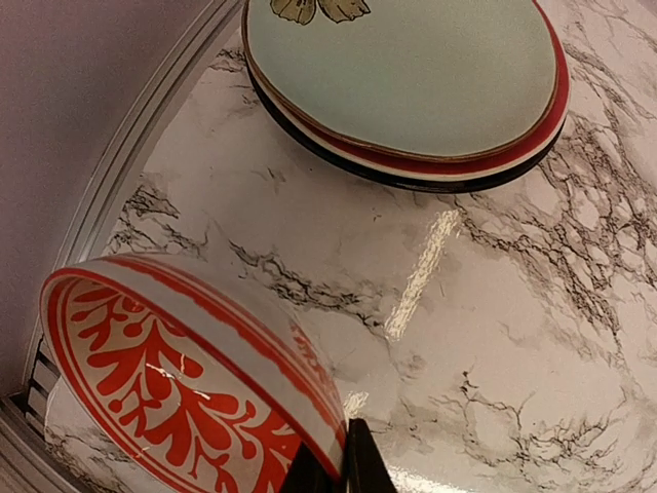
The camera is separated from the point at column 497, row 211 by 20 centimetres.
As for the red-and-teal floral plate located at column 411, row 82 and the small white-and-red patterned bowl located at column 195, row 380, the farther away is the red-and-teal floral plate.
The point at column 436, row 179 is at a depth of 17 centimetres.
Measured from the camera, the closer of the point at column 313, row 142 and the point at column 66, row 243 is the point at column 313, row 142.
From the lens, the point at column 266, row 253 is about 20 centimetres away.
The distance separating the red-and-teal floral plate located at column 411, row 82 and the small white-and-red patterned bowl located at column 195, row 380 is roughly 18 centimetres.
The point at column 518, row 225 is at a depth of 20 centimetres.
